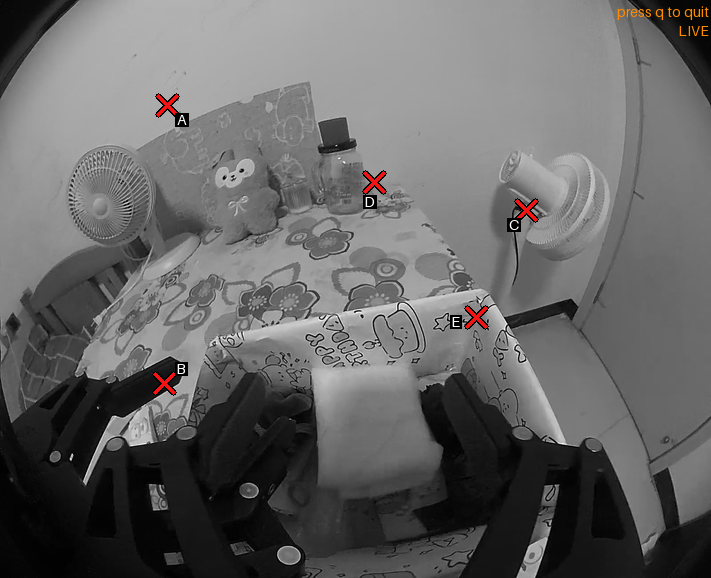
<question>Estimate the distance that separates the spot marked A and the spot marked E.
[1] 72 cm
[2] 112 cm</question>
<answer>[1]</answer>
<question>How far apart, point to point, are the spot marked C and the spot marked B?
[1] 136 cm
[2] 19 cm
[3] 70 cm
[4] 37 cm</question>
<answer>[3]</answer>
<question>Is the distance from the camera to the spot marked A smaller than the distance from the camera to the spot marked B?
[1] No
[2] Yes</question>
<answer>[1]</answer>
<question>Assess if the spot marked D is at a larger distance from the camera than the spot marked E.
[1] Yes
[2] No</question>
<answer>[1]</answer>
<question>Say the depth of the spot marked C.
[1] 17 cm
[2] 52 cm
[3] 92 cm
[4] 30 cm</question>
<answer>[2]</answer>
